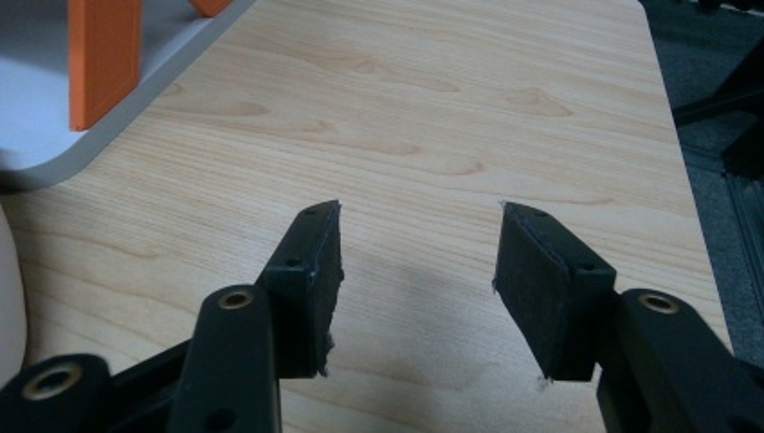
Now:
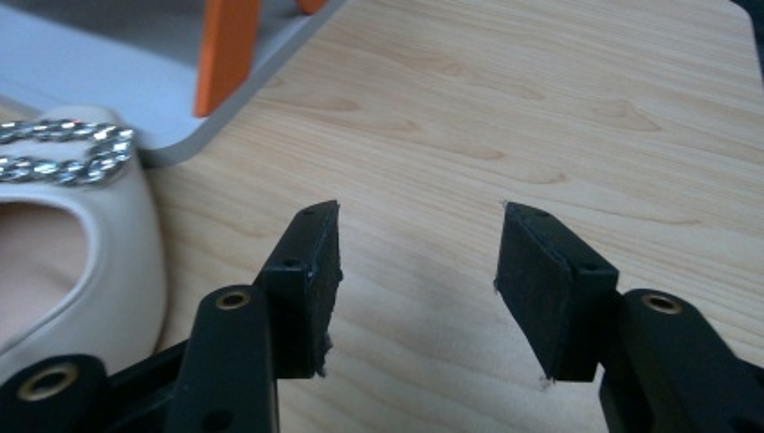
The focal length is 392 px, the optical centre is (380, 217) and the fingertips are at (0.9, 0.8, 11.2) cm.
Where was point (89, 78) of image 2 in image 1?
out of view
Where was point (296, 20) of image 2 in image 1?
[194, 24]
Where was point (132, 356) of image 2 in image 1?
out of view
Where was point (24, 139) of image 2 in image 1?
out of view
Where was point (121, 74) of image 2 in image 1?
out of view
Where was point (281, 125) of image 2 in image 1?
[180, 134]
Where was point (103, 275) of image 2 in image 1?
out of view
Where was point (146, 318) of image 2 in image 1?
out of view
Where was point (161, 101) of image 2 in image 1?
[27, 115]
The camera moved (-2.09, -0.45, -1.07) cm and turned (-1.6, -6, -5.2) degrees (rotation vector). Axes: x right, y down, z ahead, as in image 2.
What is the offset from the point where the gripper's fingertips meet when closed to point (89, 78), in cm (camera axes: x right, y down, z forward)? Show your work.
Same point in image 1: out of view, so can't triangulate
Estimated depth: about 21.0 cm
Right of the camera: about -15.8 cm
Down from the camera: about -7.5 cm
Offset = (right, down, depth) - fingertips = (-15.8, -7.5, 21.0) - (0.9, 0.8, 11.2) = (-16.7, -8.3, 9.8) cm
Would the fingertips close on that exact spot? no
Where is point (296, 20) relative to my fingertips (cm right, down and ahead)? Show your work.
Same point in image 1: (194, 24)
Lens distortion: small
Without the rotation = (194, 24) rotated by (1.6, 6, 5.2) degrees = (258, 4)
Parallax in x = 258 - 296 = -38 px
Pixels from centre = 258 - 380 = -122 px
Depth = (focal length * move right - pixels from centre * move ahead) / parallax = (392 * (-2.09) - (-122) * (-1.07)) / (-38) = (-819.28 - 130.54) / (-38) = -949.82 / (-38) = 25.0 cm
Right of the camera = (x - centre x) * depth / focal length = (296 - 380) * 25.0 / 392 = -5.4 cm
Down from the camera = (y - centre y) * depth / focal length = (20 - 217) * 25.0 / 392 = -12.6 cm
Offset = (right, down, depth) - fingertips = (-5.4, -12.6, 25.0) - (0.9, 0.8, 11.2) = (-6.3, -13.4, 13.8) cm
Would the fingertips close on that exact spot? no
